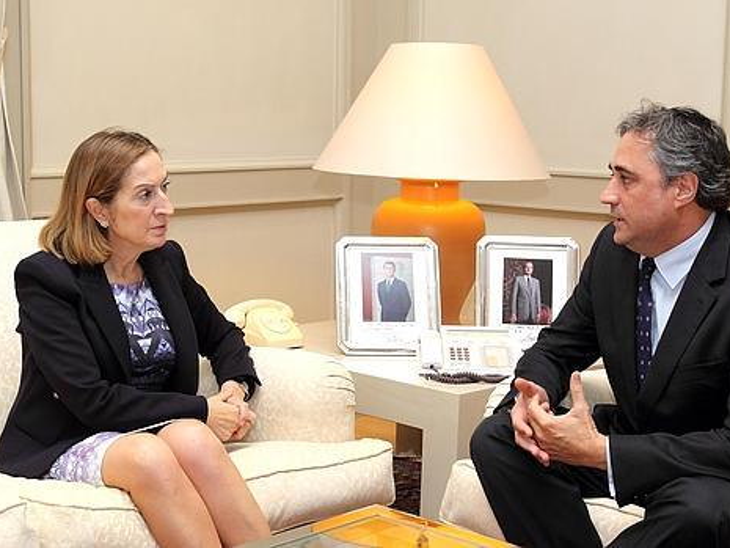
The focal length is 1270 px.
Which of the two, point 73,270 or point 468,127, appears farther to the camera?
point 468,127

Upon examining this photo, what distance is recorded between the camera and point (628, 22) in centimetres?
444

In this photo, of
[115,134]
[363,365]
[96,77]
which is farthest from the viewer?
[96,77]

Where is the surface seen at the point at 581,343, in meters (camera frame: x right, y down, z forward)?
(0.46, 0.15, 2.72)

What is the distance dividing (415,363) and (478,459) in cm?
83

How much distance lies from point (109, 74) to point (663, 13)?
189cm

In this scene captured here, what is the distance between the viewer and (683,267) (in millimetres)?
2472

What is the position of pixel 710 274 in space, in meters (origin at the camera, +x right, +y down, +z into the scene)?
(0.65, 0.00, 2.37)

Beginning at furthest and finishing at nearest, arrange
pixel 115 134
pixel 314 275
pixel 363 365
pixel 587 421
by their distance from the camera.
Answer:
pixel 314 275 > pixel 363 365 > pixel 115 134 > pixel 587 421

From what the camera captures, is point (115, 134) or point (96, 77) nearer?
point (115, 134)

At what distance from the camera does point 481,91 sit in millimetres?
3581

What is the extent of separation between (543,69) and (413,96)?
4.24 ft

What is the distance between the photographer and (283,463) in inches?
104

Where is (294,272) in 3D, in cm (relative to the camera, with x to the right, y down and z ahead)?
(-28, -1, 502)

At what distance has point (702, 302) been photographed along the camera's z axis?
235 centimetres

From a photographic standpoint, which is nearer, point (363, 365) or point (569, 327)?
point (569, 327)

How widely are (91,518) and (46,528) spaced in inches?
3.2

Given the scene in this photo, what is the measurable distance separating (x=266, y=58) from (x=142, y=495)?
8.54 ft

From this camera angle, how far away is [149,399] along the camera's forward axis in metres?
2.66

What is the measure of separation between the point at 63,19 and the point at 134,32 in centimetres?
28

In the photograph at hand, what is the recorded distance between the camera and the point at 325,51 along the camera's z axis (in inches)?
195

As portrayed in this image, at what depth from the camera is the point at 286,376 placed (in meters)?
2.95

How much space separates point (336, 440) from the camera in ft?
9.71
